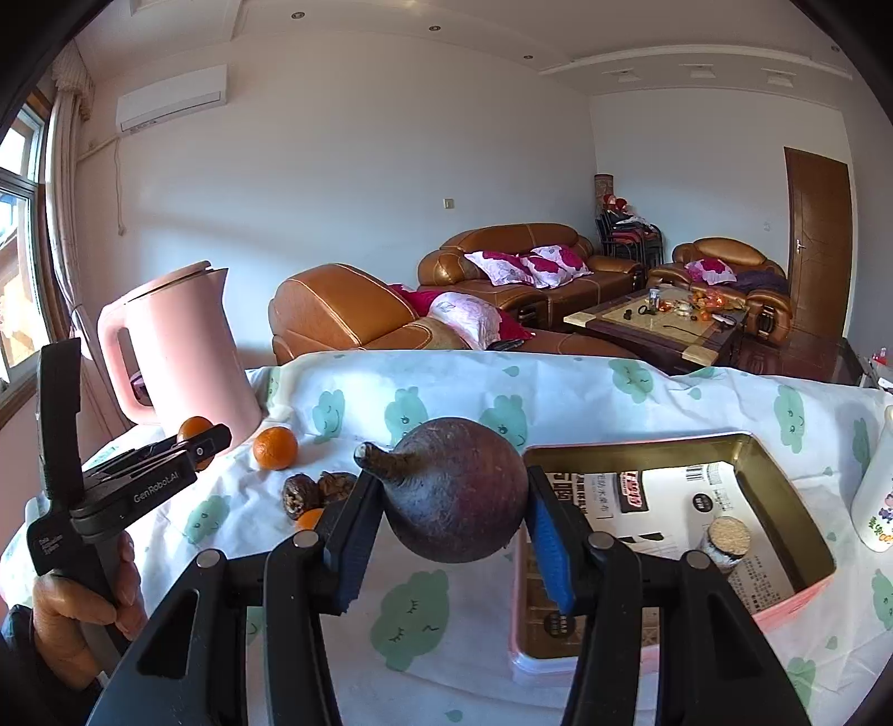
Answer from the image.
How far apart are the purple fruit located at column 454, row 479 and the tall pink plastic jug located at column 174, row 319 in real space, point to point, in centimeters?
34.7cm
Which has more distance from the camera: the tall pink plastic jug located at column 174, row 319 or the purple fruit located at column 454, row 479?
the tall pink plastic jug
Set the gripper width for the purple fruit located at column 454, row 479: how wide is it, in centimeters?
4.5cm
